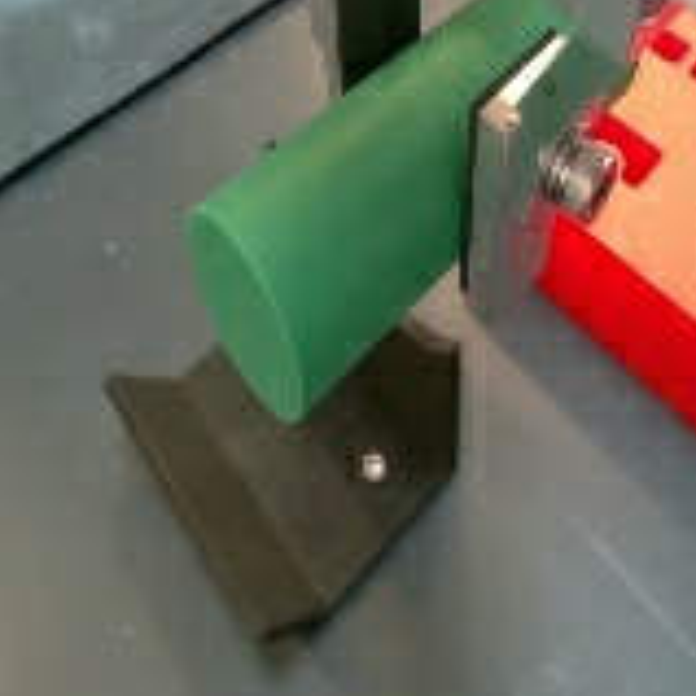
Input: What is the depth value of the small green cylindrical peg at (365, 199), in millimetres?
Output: Looks like 122mm.
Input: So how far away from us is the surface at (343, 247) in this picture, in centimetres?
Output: Looks like 12cm.
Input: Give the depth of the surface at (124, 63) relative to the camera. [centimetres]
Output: It's 44cm away.
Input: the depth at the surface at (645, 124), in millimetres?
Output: It's about 325mm away.
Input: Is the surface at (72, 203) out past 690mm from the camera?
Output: Nope.
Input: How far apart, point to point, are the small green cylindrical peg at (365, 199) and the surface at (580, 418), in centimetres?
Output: ~22cm
